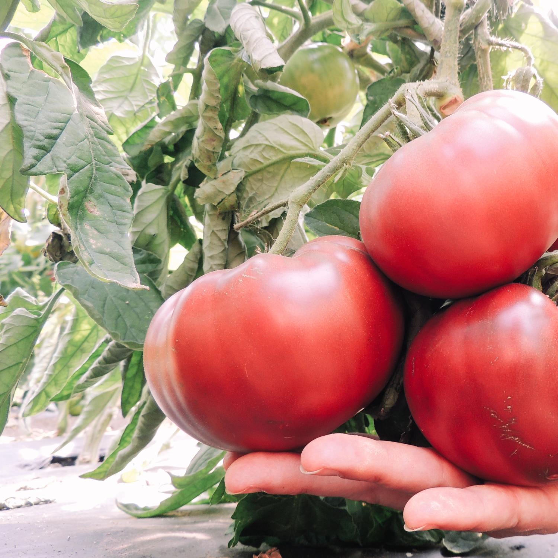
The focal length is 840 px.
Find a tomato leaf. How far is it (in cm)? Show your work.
Pixel: (66, 358)
Edges: (26, 416), (90, 318)
Size in pixels = √((90 - 26)² + (416 - 318)²) = 117 px
True size ≈ 7.5 cm
Distance = focal length × true size / size in pixels = 840 × 7.5 / 117 = 53.8 cm
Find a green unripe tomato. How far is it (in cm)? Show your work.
Pixel: (323, 81)
Edges: (302, 47), (345, 116)
Size in pixels = √((345 - 302)² + (116 - 47)²) = 81 px
True size ≈ 5.0 cm
Distance = focal length × true size / size in pixels = 840 × 5.0 / 81 = 51.9 cm
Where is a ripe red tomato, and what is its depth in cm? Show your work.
Pixel: (275, 348)
Edges: (154, 395), (395, 299)
Size in pixels = √((395 - 154)² + (395 - 299)²) = 259 px
True size ≈ 10.0 cm
Distance = focal length × true size / size in pixels = 840 × 10.0 / 259 = 32.4 cm
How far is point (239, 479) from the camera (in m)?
0.314
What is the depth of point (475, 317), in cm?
31.8
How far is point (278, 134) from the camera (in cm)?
45.2
